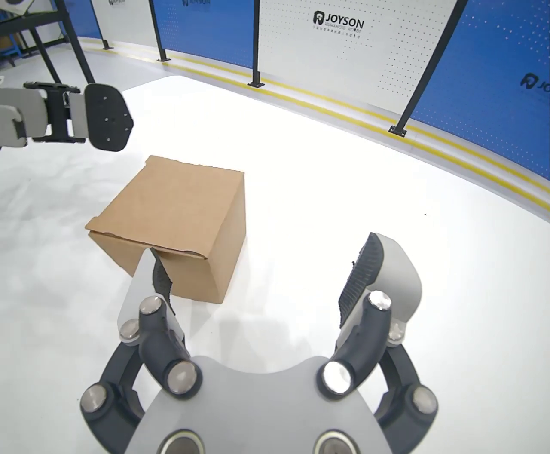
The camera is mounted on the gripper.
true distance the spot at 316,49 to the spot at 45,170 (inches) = 81.1
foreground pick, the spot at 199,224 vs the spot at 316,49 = spot at 199,224
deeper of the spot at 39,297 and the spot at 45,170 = spot at 45,170
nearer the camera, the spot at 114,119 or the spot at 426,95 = spot at 114,119
